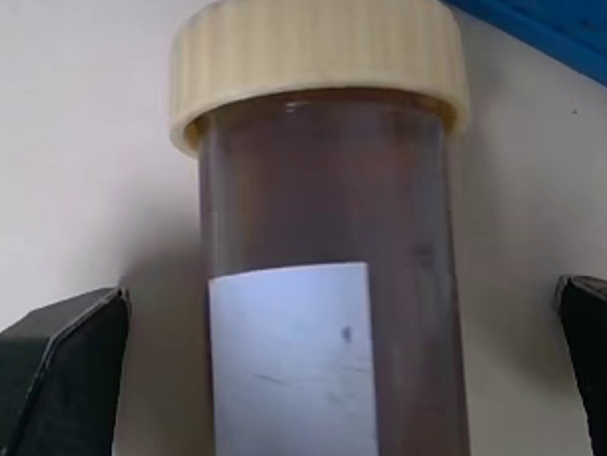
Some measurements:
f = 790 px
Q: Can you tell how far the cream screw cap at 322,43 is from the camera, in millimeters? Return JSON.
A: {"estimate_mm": 83}
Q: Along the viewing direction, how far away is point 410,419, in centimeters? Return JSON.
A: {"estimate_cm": 8}
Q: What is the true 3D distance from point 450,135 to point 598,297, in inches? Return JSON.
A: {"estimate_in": 1}
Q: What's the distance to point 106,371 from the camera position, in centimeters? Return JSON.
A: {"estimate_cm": 9}
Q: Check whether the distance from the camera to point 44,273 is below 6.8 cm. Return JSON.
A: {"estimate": false}
